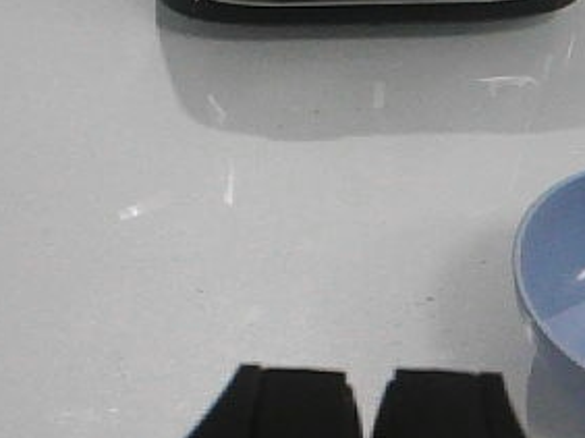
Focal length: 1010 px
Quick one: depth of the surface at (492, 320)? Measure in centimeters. Approx. 47.0 cm
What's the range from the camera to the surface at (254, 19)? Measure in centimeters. Approx. 61.4 cm
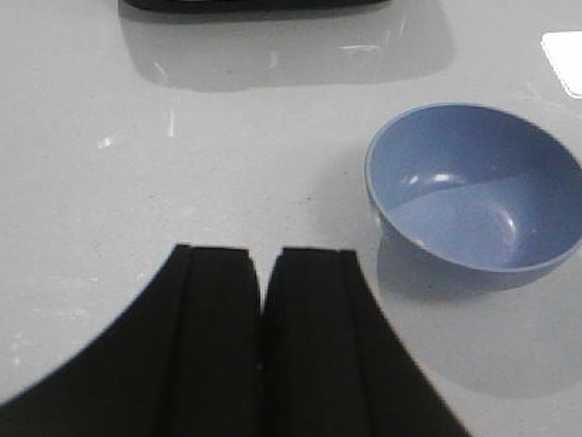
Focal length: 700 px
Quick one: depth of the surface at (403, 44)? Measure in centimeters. Approx. 59.4 cm
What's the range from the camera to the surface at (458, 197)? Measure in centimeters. Approx. 48.1 cm
